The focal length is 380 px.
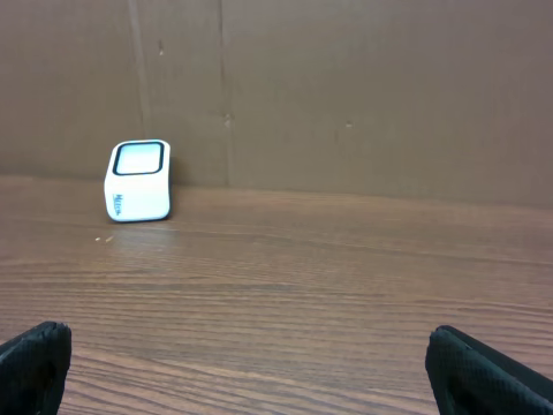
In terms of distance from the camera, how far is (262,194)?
2.053 ft

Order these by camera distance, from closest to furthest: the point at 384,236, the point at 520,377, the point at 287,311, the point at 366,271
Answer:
the point at 520,377 → the point at 287,311 → the point at 366,271 → the point at 384,236

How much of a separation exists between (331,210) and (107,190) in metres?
0.326

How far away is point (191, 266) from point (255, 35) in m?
0.344

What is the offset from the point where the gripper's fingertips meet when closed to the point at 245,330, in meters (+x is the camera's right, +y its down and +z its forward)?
(-0.022, 0.080, 0.254)

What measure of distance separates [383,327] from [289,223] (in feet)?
0.718

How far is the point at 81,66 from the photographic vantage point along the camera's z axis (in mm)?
596

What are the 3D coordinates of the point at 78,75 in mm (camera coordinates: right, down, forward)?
(-332, -222, 603)

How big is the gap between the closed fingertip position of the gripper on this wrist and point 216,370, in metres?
0.238

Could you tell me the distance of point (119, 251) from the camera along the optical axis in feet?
1.513

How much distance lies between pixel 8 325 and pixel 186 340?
0.177 metres

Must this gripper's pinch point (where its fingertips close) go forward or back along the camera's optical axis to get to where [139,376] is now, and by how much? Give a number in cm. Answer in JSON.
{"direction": "forward", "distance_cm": 20.4}

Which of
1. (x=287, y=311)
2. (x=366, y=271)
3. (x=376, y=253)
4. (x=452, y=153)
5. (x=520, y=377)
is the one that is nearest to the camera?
(x=520, y=377)

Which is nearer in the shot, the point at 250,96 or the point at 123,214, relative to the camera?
the point at 123,214

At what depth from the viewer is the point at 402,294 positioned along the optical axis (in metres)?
0.401

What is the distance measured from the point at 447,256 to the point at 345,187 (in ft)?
0.662

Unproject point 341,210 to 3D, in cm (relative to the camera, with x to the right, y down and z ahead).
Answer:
(9.8, 0.4, 57.6)

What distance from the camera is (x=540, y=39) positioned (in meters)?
0.499

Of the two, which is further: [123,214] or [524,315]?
[123,214]

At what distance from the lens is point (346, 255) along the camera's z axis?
46.7cm

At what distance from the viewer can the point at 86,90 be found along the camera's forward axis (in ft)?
2.009

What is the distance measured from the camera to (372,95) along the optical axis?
0.554 m

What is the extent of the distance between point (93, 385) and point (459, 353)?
29.7 centimetres

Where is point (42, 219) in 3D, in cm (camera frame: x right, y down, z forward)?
(-35.1, 1.8, 53.4)

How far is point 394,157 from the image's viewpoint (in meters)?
0.588

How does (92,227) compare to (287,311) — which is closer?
(287,311)

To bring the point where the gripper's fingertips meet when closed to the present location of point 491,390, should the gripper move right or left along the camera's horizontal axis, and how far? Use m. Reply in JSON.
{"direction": "right", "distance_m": 0.048}
